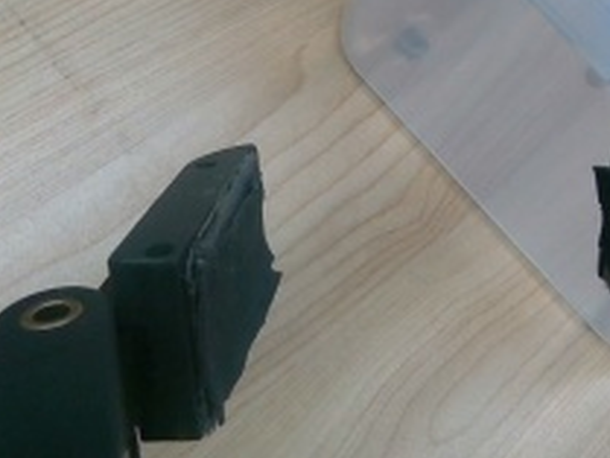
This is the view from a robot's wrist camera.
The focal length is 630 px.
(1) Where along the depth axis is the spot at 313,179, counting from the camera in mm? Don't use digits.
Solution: Two hundred twelve millimetres
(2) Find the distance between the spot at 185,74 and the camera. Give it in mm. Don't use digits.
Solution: Two hundred nineteen millimetres
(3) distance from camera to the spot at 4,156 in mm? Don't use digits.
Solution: Two hundred three millimetres
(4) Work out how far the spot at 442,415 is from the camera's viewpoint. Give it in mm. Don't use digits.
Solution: One hundred ninety-one millimetres
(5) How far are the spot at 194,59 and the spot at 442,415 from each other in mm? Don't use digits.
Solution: One hundred forty-three millimetres
